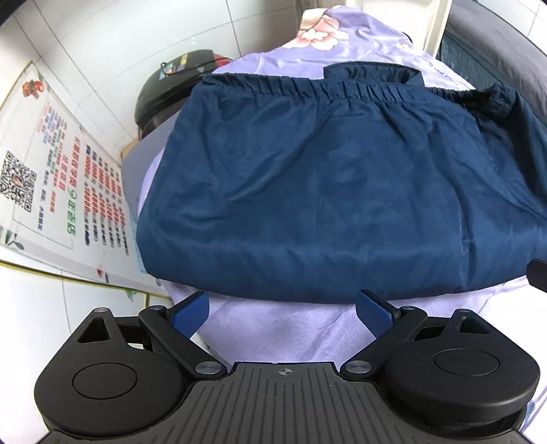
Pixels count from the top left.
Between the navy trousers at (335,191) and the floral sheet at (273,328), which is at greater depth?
The floral sheet is deeper.
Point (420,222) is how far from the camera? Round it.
8 inches or so.
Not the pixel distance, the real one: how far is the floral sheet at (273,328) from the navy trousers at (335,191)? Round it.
Around 6 inches.
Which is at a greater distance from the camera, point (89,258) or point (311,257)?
point (89,258)
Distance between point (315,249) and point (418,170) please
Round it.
It's about 5 inches.
